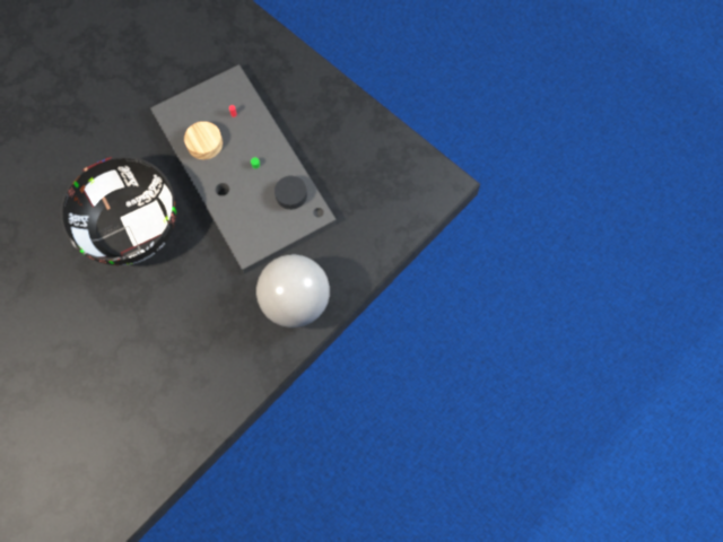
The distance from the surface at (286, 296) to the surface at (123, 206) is 21.0 cm.
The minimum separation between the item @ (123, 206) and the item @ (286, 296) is 9.6 cm.
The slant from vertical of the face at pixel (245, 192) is 90 degrees.
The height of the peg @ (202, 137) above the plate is 1.3 cm.
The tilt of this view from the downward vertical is 20 degrees.
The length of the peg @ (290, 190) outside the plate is 1.2 cm.
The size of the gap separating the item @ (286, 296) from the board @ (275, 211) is 2.2 cm.
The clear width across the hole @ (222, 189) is 1.4 cm.
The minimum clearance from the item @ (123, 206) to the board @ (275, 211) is 2.9 cm.
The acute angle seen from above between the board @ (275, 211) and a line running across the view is 60 degrees.
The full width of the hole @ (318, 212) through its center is 1.1 cm.
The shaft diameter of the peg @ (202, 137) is 3.5 cm.
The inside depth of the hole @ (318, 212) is 0.6 cm.
